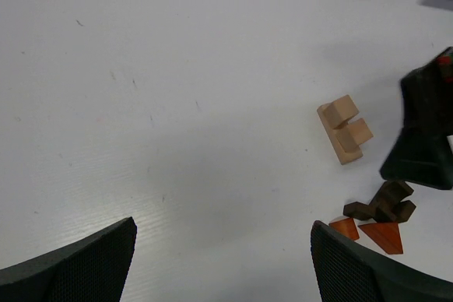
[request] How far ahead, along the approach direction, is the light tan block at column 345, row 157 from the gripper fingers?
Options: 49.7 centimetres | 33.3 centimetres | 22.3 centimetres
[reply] 22.3 centimetres
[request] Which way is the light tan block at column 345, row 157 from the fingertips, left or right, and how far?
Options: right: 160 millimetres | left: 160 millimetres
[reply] right: 160 millimetres
